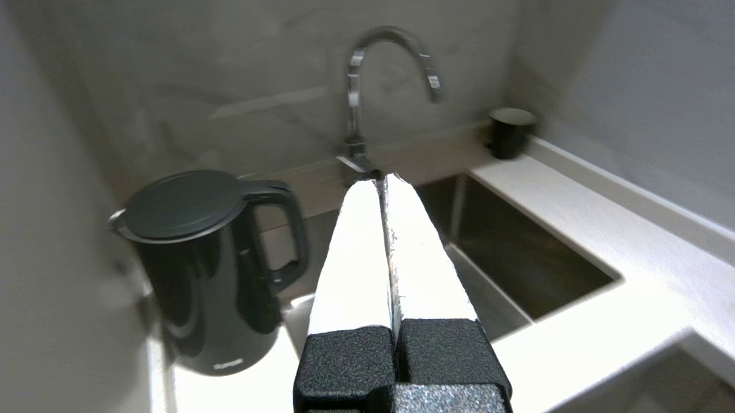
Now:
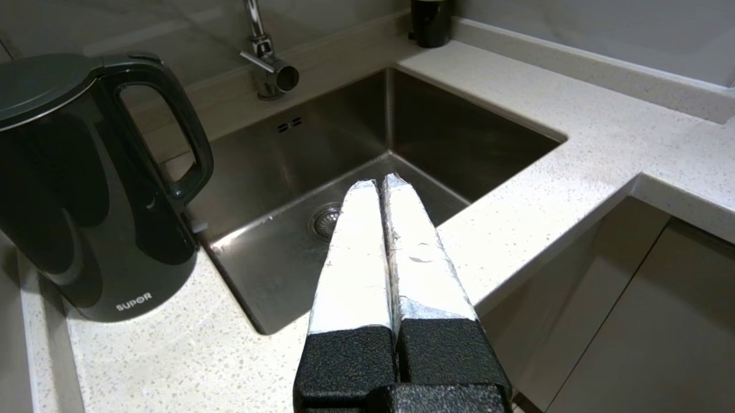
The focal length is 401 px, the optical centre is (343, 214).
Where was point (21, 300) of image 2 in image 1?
[147, 346]
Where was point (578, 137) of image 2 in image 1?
[633, 279]
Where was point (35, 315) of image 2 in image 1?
[156, 362]
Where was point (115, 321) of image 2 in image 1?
[210, 375]
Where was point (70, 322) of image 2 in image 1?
[175, 368]
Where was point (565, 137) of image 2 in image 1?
[619, 275]
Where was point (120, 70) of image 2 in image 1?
[260, 197]
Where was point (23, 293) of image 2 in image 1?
[149, 339]
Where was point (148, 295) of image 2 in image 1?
[240, 360]
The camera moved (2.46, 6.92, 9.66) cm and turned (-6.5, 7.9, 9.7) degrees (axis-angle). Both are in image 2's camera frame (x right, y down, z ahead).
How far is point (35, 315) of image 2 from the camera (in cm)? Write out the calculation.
Same point in image 1: (156, 362)
Lens distortion: small
With the camera's turn undone = (156, 362) rotated by (6.5, -7.9, -9.7) degrees = (119, 356)
Shift in x = 119 - 35 = 84 px
Pixels from centre = 119 - 343 = -224 px
Depth = (focal length * move right - pixels from centre * move ahead) / shift = (401 * 2.46 - (-224) * 9.66) / 84 = (986.46 - (-2163.84)) / 84 = 3150.3 / 84 = 37.5 cm
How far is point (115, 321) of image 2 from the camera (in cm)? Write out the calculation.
Same point in image 1: (210, 375)
Lens distortion: small
With the camera's turn undone = (210, 375) rotated by (6.5, -7.9, -9.7) degrees = (179, 356)
Shift in x = 179 - 115 = 64 px
Pixels from centre = 179 - 343 = -164 px
Depth = (focal length * move right - pixels from centre * move ahead) / shift = (401 * 2.46 - (-164) * 9.66) / 64 = (986.46 - (-1584.24)) / 64 = 2570.7 / 64 = 40.2 cm
